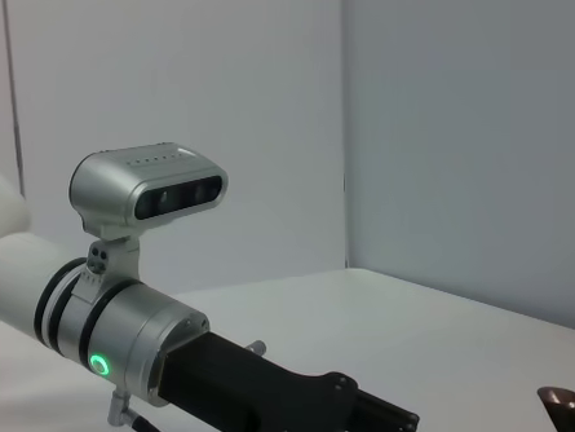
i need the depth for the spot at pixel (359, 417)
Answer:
From the lens, the spot at pixel (359, 417) is about 39.6 centimetres away.
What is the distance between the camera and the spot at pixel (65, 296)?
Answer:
Looking through the camera, the spot at pixel (65, 296) is about 43.9 centimetres away.
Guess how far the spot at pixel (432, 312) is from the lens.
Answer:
From the look of it, the spot at pixel (432, 312) is 79.5 centimetres from the camera.
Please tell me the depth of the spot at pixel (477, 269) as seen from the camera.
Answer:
Looking through the camera, the spot at pixel (477, 269) is about 82.8 centimetres away.
